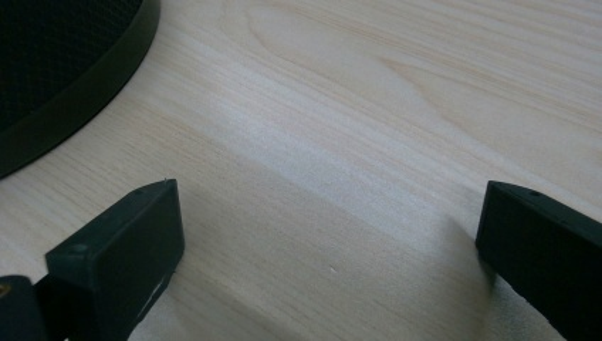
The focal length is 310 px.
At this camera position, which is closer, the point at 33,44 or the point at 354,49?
the point at 33,44

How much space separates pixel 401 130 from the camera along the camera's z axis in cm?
11.7

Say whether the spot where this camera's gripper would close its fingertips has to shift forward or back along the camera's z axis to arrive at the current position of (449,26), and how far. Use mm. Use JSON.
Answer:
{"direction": "forward", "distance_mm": 31}

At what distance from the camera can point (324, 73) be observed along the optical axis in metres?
0.13

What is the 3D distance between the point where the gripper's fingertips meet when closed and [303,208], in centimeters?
1.4

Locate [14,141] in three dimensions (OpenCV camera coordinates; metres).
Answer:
(-0.093, -0.009, 0.099)

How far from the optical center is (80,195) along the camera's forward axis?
10.6 cm

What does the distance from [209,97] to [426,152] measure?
87 millimetres

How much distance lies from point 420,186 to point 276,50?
0.277ft

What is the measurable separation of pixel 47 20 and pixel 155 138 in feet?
0.15

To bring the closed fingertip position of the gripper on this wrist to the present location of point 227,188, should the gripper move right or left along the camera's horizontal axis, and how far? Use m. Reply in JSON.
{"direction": "left", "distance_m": 0.034}

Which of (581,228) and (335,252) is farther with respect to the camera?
(335,252)

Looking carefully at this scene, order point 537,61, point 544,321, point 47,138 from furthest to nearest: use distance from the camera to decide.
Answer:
point 537,61, point 47,138, point 544,321

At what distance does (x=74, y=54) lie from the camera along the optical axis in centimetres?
10.3

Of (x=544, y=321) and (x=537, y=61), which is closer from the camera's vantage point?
(x=544, y=321)

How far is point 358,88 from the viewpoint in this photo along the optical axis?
0.415 ft

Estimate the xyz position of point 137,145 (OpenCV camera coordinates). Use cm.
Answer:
(-6.1, -0.9, 11.4)

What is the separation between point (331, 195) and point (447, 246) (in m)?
0.04

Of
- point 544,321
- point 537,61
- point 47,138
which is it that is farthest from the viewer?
point 537,61

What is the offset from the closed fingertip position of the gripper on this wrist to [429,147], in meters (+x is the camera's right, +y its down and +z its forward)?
(0.039, -0.015, 0.001)

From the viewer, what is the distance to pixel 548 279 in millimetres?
65

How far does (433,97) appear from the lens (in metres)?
0.12

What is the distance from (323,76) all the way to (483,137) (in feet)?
0.22

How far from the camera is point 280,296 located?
0.09 m

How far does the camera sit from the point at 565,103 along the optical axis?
0.402 feet

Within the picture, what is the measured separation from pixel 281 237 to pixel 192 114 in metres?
0.06

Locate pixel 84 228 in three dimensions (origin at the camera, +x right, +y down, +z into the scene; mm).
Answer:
(-41, 11, 58)
